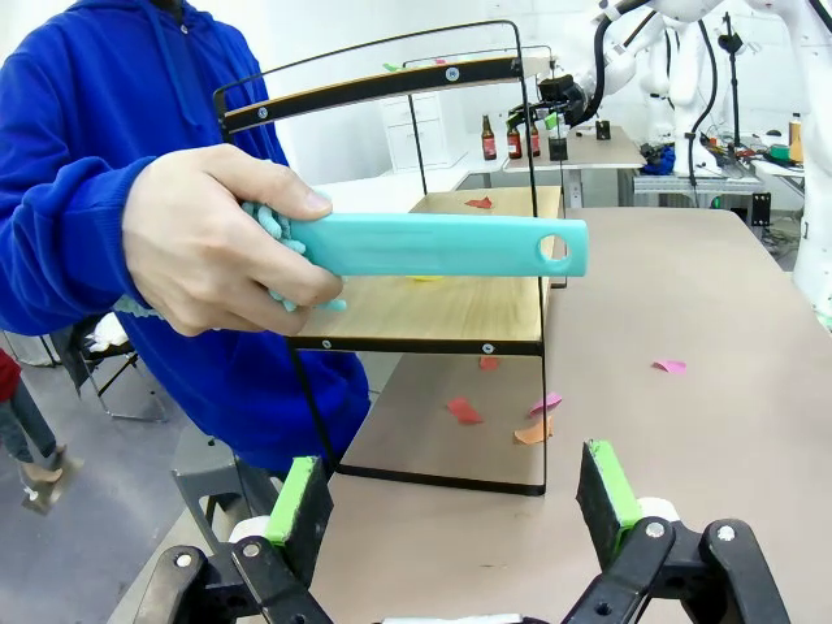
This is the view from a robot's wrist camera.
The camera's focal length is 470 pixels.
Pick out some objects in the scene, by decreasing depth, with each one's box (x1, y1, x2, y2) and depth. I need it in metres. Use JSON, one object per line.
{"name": "brown glass bottle", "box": [481, 114, 497, 161], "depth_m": 2.243}
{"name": "white drawer cabinet", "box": [381, 92, 469, 170], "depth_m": 2.050}
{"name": "black tripod", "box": [718, 13, 744, 159], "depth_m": 1.605}
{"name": "red paper scrap", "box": [480, 356, 500, 370], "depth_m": 0.576}
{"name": "red paper scrap", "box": [447, 398, 484, 425], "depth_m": 0.506}
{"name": "red paper scrap", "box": [653, 360, 686, 374], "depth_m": 0.495}
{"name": "orange paper scrap", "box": [514, 415, 554, 446], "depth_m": 0.452}

